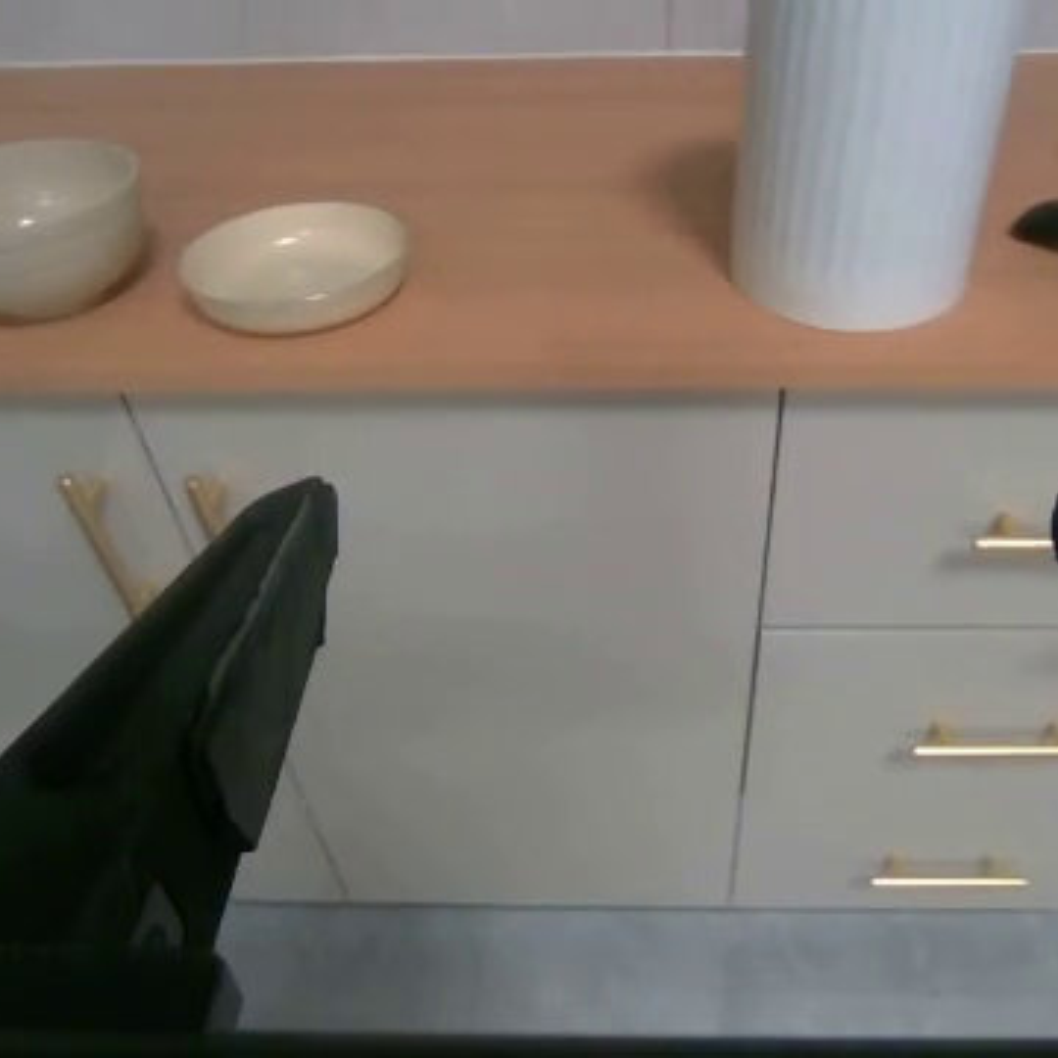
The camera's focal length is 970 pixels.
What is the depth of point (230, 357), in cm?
50.8
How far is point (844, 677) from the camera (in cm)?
69.5
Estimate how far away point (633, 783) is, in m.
0.799
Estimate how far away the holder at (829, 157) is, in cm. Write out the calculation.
Real size ≈ 12.7 cm
Endpoints: (740, 151), (992, 170)
Apparent size = √((992 − 740)² + (170 − 151)²) = 253 px
Depth = focal length × real size / apparent size = 970 × 12.7 / 253 = 48.7 cm
